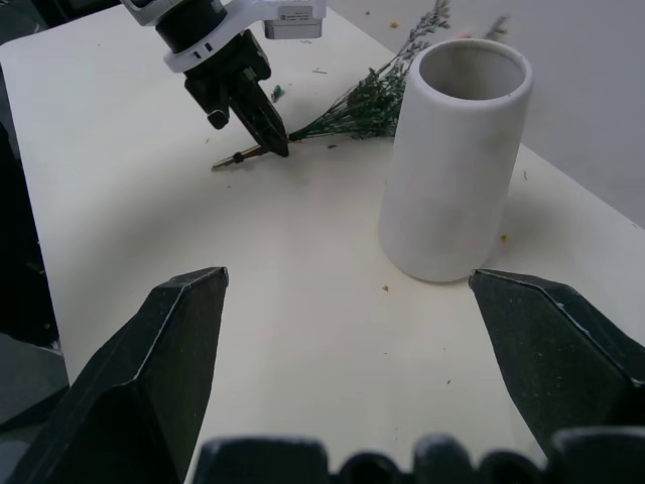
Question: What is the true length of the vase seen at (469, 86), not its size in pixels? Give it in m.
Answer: 0.153m

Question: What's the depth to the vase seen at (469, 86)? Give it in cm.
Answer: 22.1cm

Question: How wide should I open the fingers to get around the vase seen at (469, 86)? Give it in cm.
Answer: 7.1cm

